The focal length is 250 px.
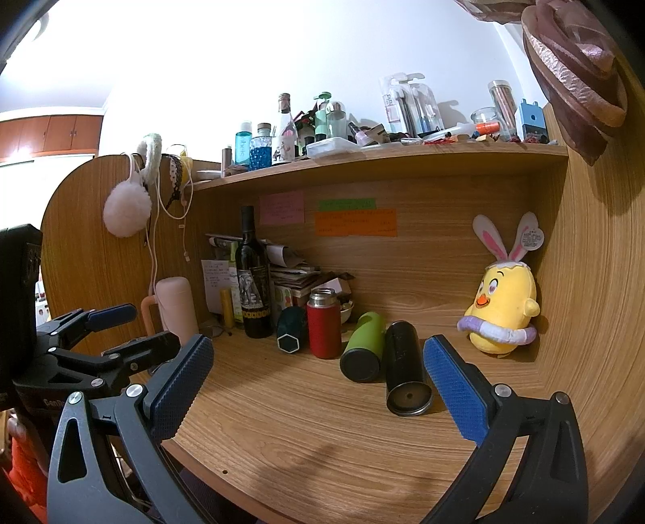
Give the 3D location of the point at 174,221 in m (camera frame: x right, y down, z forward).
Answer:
(-0.348, -0.112, 0.527)

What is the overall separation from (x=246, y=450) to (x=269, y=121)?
0.801 m

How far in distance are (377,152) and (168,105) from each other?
1.207m

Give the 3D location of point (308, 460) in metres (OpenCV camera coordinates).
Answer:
(-0.010, 0.220, 0.221)

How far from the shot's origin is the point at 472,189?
44.6cm

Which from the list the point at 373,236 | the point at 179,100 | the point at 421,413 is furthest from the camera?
the point at 179,100

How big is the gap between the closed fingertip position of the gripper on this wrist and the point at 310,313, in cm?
31.4

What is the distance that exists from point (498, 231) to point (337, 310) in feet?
1.221

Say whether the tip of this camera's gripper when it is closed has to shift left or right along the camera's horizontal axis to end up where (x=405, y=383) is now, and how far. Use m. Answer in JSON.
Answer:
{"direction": "right", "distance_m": 0.107}

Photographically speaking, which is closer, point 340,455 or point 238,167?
point 340,455

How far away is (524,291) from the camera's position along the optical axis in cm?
31.3

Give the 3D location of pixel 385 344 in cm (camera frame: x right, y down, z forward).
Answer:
(11.8, 13.3, 40.6)

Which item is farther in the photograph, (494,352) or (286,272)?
(286,272)

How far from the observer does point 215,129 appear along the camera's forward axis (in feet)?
2.545

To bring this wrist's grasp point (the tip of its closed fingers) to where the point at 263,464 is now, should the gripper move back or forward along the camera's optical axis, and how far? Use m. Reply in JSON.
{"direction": "forward", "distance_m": 0.081}

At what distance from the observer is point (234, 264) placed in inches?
22.25

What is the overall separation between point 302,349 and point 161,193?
0.473 m

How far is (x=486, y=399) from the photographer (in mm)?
60

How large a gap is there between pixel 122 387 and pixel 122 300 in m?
0.463

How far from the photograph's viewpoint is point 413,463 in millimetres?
196

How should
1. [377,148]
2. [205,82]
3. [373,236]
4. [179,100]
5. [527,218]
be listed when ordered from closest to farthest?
[377,148] → [527,218] → [373,236] → [205,82] → [179,100]

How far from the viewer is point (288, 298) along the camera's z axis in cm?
57.1

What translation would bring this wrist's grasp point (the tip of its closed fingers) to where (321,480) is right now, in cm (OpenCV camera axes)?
(0.3, 18.8, 6.1)

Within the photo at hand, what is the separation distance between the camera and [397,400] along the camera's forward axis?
279mm

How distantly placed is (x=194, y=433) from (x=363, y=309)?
481 mm

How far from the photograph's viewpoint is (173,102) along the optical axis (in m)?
0.877

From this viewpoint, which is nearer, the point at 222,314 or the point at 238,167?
the point at 238,167
